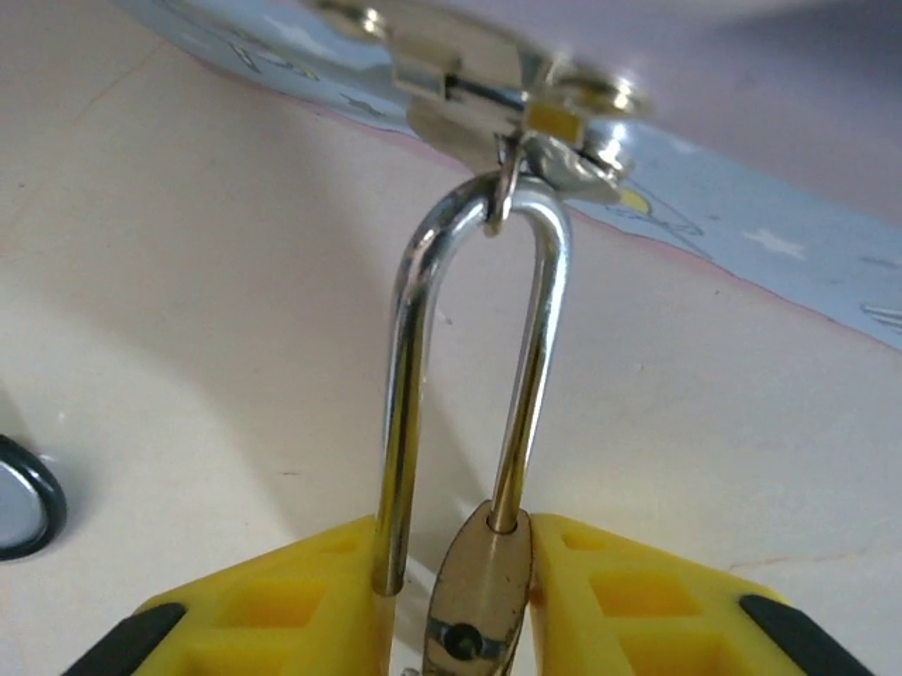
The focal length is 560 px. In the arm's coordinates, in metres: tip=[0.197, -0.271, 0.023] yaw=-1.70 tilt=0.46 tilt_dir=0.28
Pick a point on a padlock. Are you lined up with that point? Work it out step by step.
Padlock: pixel (479, 599)
Spot straight below the gripper: (461, 543)
Error right in the picture ≈ 0.005 m
Error up in the picture ≈ -0.004 m
Picture right, in the arm's axes = (cos(yaw), sin(yaw)) = (cos(-1.70), sin(-1.70)) = (-0.129, -0.992)
Picture up, in the arm's axes = (-sin(yaw), cos(yaw)) = (0.992, -0.129)
Move = error right × picture right + error up × picture up = 0.005 × (-0.129, -0.992) + (-0.004) × (0.992, -0.129) = (-0.005, -0.004) m
Goal = tip + move = (0.197, -0.271) + (-0.005, -0.004) = (0.192, -0.275) m
Length of the move = √((-0.005)² + (-0.004)²) = 0.006 m
Lined up (within 0.02 m)? 0.006 < 0.02, so yes
